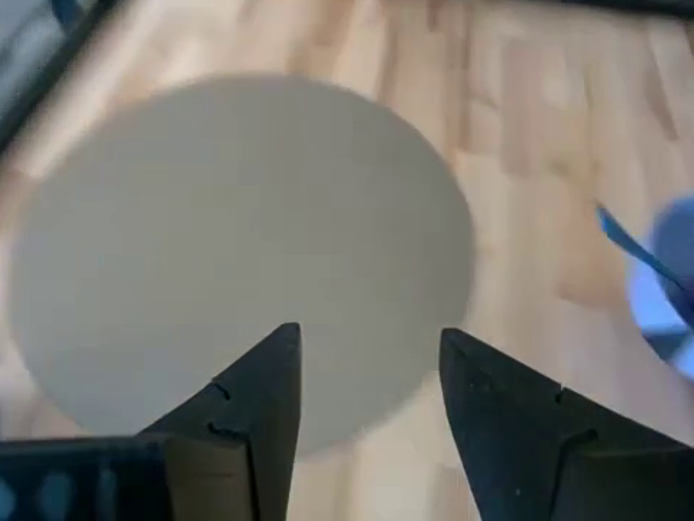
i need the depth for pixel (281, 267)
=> ~37.4 cm
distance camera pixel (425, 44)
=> ~53.4 cm
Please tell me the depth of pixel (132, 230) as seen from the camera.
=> ~38.2 cm
